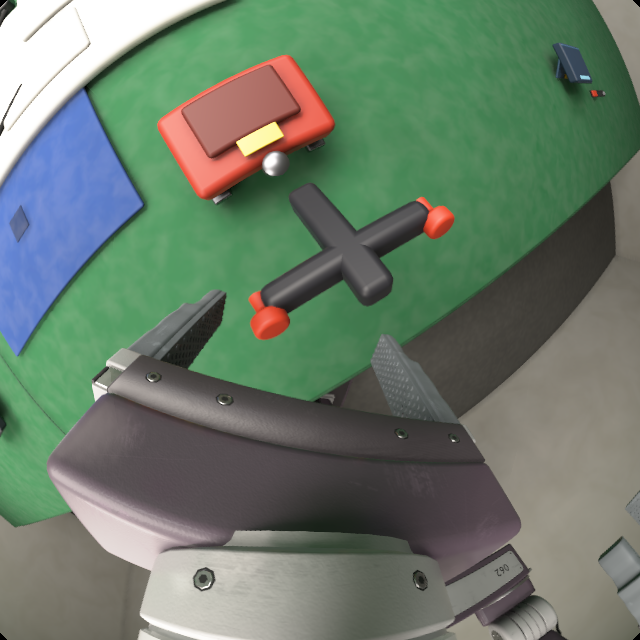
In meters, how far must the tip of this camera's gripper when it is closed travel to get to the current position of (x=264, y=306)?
0.040

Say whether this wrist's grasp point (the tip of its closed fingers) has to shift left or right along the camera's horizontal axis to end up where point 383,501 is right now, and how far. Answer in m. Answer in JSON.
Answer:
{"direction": "right", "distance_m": 0.026}

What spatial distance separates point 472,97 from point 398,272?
16.22 inches

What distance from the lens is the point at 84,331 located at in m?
0.358

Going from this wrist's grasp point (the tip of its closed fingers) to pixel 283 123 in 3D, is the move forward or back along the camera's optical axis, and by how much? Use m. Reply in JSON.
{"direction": "forward", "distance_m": 0.066}

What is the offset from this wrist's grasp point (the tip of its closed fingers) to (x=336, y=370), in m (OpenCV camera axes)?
(0.043, 0.087, 0.307)

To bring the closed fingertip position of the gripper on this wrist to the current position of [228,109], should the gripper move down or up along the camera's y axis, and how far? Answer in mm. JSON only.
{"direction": "up", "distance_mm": 238}

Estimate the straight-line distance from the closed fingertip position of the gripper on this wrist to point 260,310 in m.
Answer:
0.036

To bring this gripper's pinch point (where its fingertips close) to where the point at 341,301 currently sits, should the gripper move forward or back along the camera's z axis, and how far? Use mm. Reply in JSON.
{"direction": "forward", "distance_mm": 260}

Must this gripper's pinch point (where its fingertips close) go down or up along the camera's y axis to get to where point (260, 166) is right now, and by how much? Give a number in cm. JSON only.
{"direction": "up", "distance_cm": 18.6}

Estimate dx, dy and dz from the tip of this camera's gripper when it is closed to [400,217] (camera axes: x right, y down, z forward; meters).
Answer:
(0.076, -0.087, 0.012)

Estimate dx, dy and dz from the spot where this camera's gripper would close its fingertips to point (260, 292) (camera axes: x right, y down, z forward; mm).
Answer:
(-33, -27, 19)

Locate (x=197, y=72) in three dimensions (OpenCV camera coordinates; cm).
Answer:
(-18.7, -37.8, 25.7)

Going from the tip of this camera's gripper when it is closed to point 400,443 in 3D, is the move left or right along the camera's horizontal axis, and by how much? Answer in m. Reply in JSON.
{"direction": "right", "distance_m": 0.035}

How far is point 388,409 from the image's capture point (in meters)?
1.552

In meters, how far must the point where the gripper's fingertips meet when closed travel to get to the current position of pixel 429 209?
0.147

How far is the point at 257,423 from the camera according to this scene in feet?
0.198

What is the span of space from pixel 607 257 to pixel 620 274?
0.254 metres

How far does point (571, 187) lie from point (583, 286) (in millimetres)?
2200

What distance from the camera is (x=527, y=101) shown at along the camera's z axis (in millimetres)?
357
